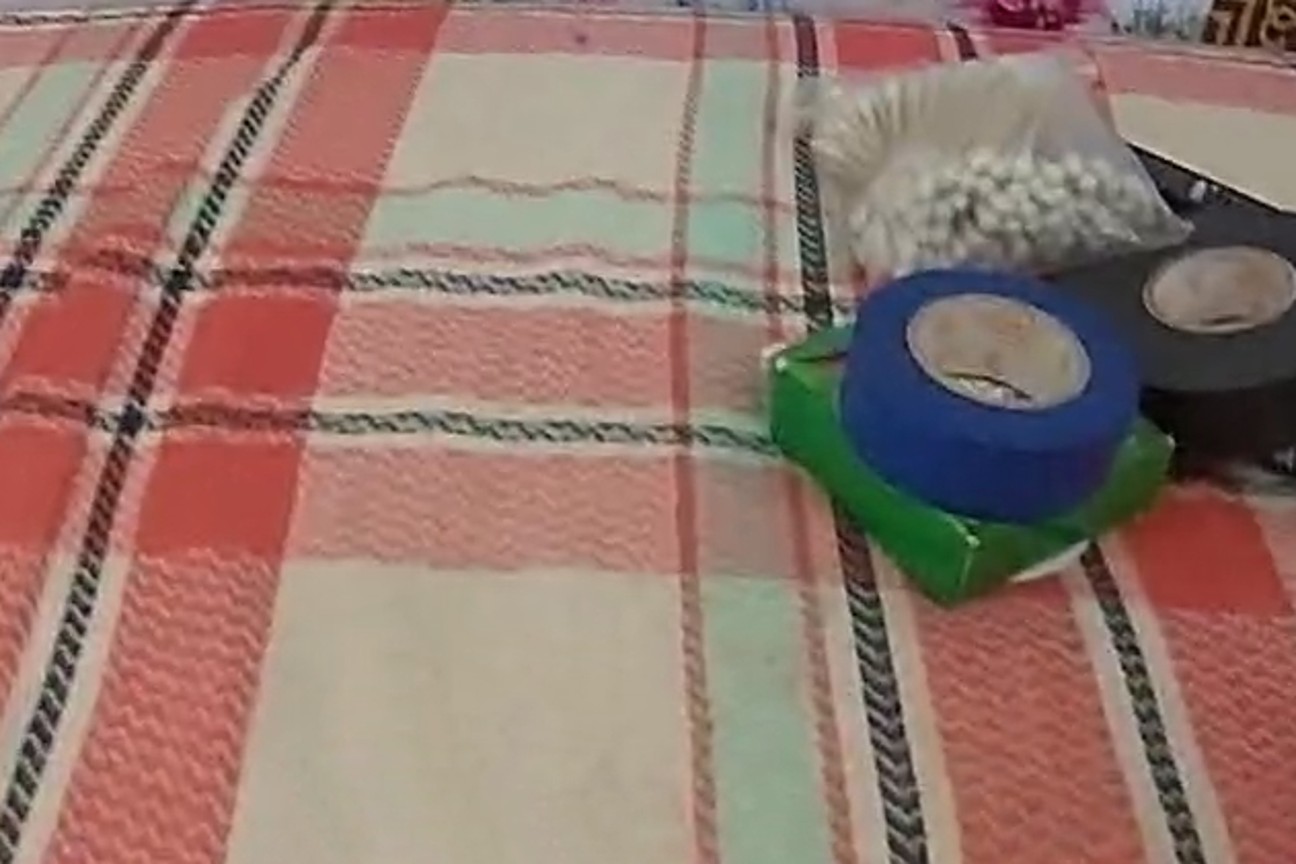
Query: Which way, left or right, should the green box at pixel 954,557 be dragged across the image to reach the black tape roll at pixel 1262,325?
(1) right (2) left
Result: (1)
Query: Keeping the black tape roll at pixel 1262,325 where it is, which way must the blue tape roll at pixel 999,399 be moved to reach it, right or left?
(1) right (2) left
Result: (1)
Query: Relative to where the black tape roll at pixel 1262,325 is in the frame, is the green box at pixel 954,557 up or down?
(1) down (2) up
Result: (1)
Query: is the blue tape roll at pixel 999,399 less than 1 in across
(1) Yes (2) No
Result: (2)
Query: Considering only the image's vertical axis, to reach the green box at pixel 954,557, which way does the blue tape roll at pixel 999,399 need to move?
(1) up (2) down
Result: (2)
